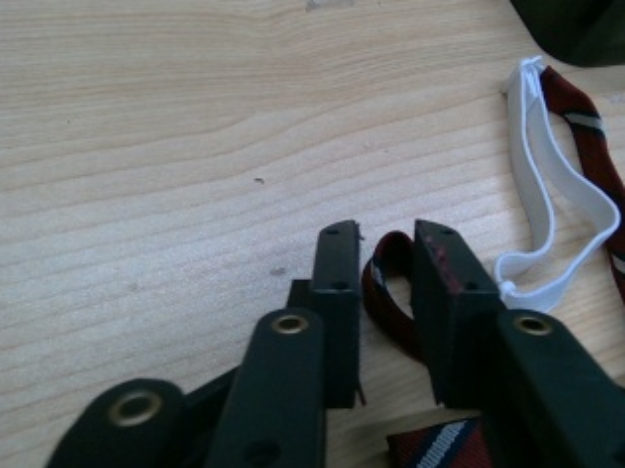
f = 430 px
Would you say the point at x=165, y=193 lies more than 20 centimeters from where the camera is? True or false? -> false
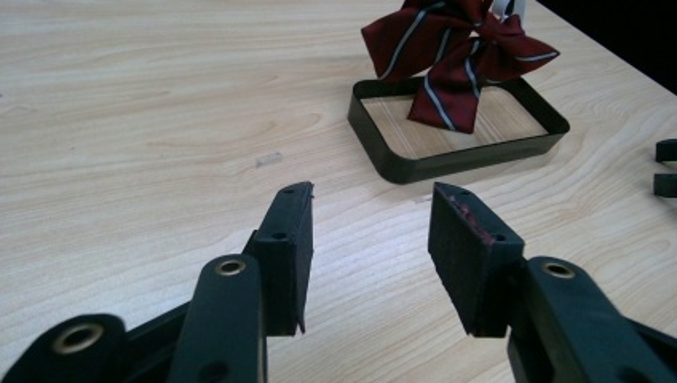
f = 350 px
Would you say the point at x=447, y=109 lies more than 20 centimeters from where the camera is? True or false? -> true
